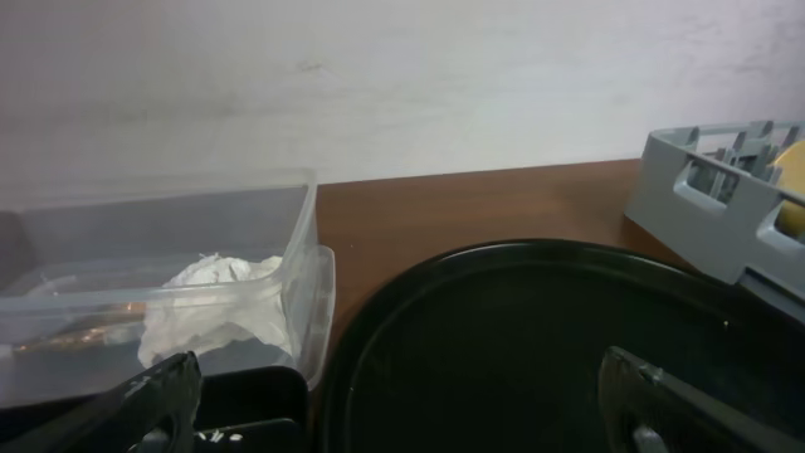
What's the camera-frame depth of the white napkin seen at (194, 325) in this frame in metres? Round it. 0.29m
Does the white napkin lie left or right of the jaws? left
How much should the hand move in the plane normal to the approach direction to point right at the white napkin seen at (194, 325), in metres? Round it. left by 0.15m / down by 0.12m
